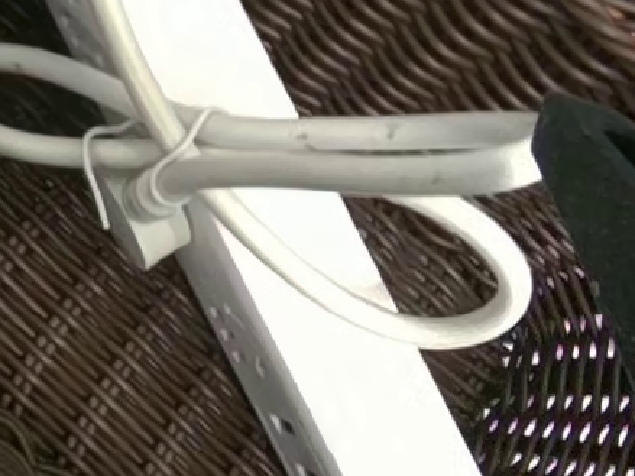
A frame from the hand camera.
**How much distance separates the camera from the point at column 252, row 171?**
Depth: 17.1 cm.

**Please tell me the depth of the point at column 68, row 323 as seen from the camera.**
Maybe 24.7 cm.

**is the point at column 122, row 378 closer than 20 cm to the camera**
No

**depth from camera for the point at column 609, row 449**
27.2 cm, roughly.

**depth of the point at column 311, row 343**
Close to 21.6 cm.

